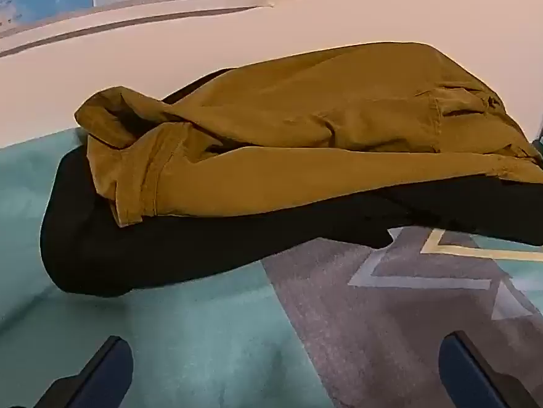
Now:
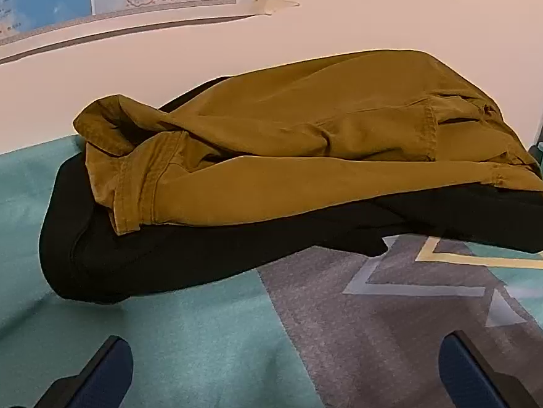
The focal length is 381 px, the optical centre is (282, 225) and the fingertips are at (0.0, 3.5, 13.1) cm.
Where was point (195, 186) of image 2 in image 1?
[198, 177]
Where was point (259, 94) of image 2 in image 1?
[263, 85]
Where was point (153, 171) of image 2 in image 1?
[155, 162]
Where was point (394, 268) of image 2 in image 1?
[399, 260]
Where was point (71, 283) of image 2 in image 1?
[72, 275]
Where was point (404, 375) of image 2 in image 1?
[409, 368]
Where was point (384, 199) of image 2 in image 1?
[389, 190]
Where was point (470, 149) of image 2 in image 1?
[474, 141]
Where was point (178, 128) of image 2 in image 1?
[181, 119]
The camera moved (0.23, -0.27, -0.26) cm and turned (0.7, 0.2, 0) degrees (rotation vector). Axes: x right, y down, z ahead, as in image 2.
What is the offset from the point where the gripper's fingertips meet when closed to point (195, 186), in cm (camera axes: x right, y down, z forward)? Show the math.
In image 1: (198, 177)
Lens distortion: small
With the camera's turn undone = (198, 177) rotated by (-0.7, -0.2, 0) degrees = (197, 182)
Parallax in y = 182 - 186 = -4 px, too small to triangulate
Depth ~ 25.0 cm
Right of the camera ~ -5.9 cm
Down from the camera ~ -2.6 cm
From the fingertips = (right, down, depth) - fingertips = (-5.9, -2.6, 25.0) - (0.0, 3.5, 13.1) = (-5.9, -6.1, 11.9) cm
Between the fingers? no
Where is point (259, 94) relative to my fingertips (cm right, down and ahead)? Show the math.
In image 1: (263, 85)
Lens distortion: small
With the camera's turn undone = (263, 85) rotated by (-0.7, -0.2, 0) degrees = (262, 90)
Parallax in y = 90 - 94 = -4 px, too small to triangulate
Depth ~ 32.4 cm
Right of the camera ~ -2.0 cm
Down from the camera ~ -11.5 cm
From the fingertips = (right, down, depth) - fingertips = (-2.0, -11.5, 32.4) - (0.0, 3.5, 13.1) = (-2.0, -15.0, 19.3) cm
Between the fingers? no
